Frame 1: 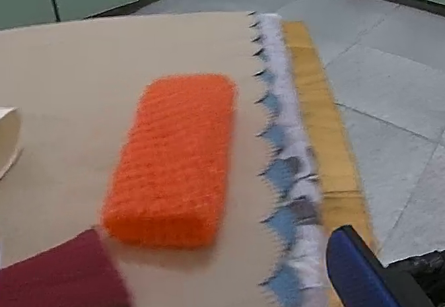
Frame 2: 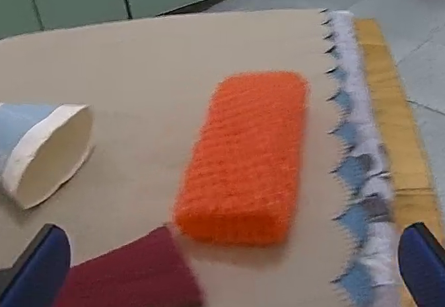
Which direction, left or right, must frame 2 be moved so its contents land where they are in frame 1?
Left.
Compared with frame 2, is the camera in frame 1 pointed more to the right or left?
Right.
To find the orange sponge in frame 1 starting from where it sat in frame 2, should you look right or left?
Left.
